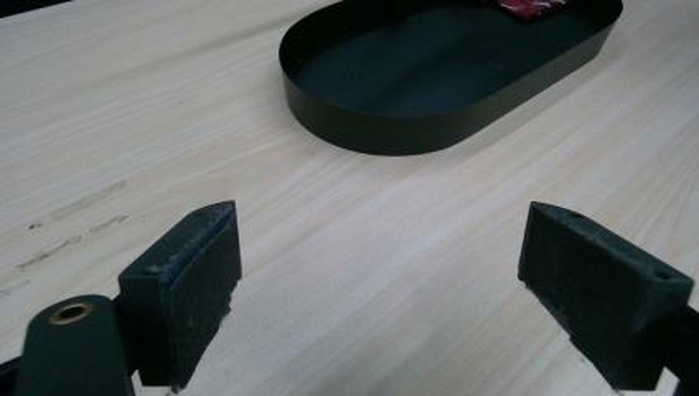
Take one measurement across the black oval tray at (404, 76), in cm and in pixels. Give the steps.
True size ~ 20.4 cm
Edges: (286, 77), (562, 77)
Apparent size = 562 - 286 = 276 px
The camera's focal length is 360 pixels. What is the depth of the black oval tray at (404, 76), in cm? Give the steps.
Distance = focal length * true size / apparent size = 360 * 20.4 / 276 = 26.6 cm
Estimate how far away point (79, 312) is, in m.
0.062
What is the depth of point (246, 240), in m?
0.185
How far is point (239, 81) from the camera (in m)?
0.276
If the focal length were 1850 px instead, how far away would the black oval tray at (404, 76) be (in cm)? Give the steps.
Distance = focal length * true size / apparent size = 1850 * 20.4 / 276 = 136.7 cm
